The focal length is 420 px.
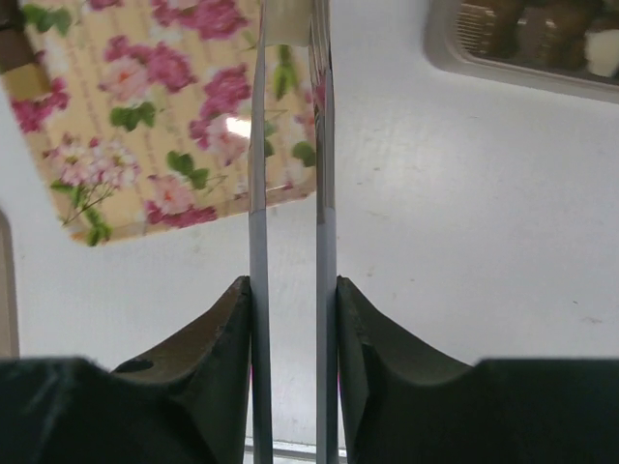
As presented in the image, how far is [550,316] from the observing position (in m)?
0.364

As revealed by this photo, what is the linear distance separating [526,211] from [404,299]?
12.0cm

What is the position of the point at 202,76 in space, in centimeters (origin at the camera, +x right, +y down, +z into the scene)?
(-7.8, -11.3, 30.2)

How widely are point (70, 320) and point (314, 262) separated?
0.225m

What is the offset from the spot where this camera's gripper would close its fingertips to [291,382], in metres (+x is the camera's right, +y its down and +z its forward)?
(-0.012, 0.120, 0.234)

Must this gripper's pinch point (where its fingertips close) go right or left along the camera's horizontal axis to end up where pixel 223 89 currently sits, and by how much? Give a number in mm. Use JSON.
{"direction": "left", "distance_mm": 58}

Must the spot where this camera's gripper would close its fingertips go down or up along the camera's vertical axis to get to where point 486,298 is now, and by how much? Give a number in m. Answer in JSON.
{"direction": "down", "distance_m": 0.037}

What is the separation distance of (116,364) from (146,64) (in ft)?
0.865

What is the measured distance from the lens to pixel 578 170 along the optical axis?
327 mm

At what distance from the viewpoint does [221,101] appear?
0.308 metres

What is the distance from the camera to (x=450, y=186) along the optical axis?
33.1cm

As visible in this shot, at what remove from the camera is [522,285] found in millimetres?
355

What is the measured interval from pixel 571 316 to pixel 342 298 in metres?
0.328

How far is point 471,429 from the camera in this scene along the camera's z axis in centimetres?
4.4

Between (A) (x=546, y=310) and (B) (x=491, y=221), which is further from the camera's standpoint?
(A) (x=546, y=310)

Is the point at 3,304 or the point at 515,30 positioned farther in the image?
the point at 3,304

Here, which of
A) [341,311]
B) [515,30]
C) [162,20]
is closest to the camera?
[341,311]

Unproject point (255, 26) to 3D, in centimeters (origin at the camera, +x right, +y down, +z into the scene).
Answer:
(-3.8, -14.5, 29.3)

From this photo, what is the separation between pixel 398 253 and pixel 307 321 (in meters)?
0.099

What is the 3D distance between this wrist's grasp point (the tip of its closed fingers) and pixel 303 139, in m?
0.190

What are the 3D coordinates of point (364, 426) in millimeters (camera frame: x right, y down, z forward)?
(12, 42, 91)

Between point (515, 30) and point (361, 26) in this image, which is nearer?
point (515, 30)

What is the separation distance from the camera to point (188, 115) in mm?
310

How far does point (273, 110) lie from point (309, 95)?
0.097ft

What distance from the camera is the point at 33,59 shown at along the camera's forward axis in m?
0.290

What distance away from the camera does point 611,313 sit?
0.363 meters

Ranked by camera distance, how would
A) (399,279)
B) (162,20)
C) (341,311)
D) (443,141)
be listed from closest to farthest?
(341,311)
(162,20)
(443,141)
(399,279)
